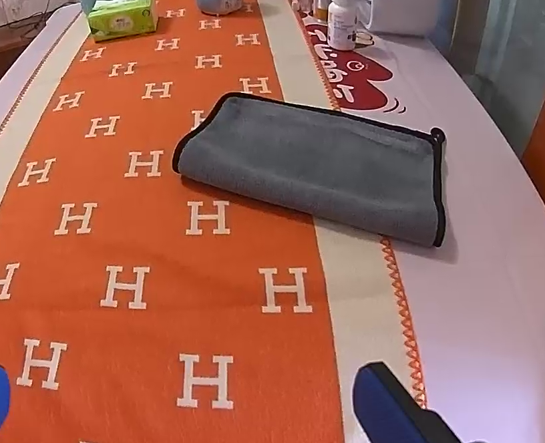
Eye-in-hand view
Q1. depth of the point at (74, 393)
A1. 0.290 m

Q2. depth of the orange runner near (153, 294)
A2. 0.359 m

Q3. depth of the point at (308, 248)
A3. 0.397 m

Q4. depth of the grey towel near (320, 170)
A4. 0.453 m

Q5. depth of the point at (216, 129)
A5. 0.491 m

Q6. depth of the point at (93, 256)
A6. 0.384 m

